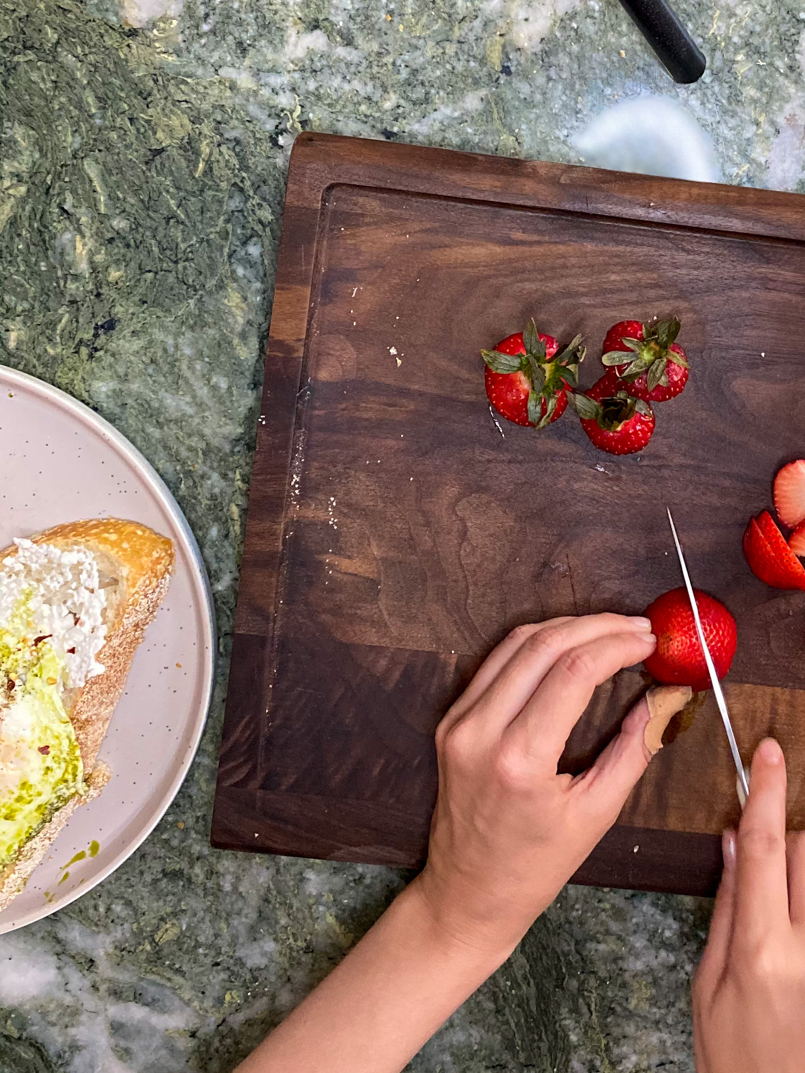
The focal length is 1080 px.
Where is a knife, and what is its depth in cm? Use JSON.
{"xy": [713, 673], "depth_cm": 39.6}
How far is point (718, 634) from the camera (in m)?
0.398
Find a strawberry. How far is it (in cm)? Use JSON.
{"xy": [531, 376], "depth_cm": 37.7}
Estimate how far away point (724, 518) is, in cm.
41.0
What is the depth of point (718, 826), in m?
0.416
